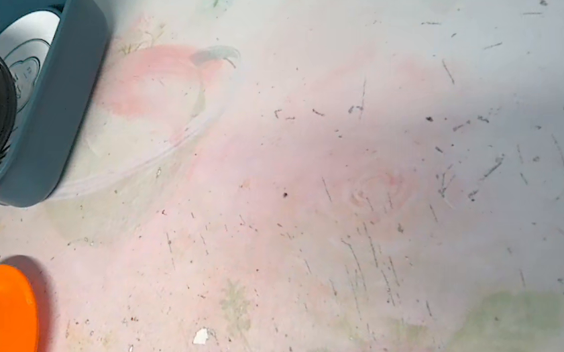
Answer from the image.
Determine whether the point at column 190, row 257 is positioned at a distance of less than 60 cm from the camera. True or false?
true
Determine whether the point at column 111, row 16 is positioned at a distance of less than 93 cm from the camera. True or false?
true
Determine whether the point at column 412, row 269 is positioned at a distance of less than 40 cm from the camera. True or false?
true
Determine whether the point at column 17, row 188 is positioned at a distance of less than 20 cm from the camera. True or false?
false
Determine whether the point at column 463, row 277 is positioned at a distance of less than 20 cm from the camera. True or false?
false
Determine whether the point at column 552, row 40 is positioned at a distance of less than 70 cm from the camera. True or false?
true
